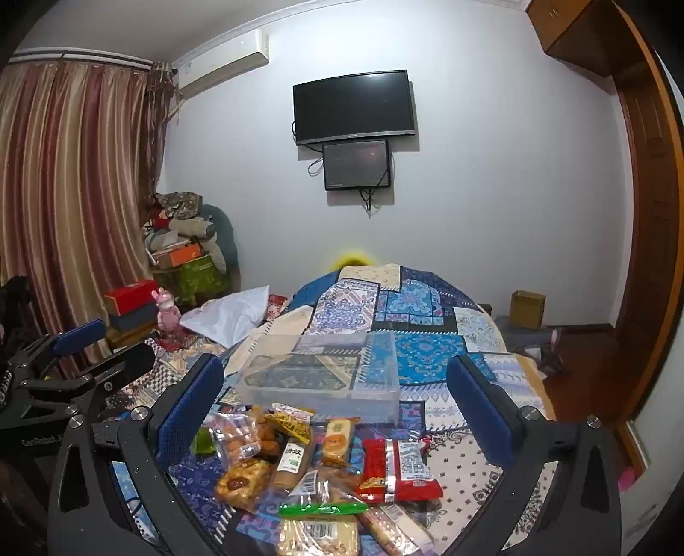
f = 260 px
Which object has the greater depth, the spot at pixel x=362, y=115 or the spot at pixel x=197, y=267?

The spot at pixel x=197, y=267

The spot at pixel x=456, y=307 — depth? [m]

0.72 m

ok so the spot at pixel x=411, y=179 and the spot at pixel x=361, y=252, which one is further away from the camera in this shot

The spot at pixel x=361, y=252

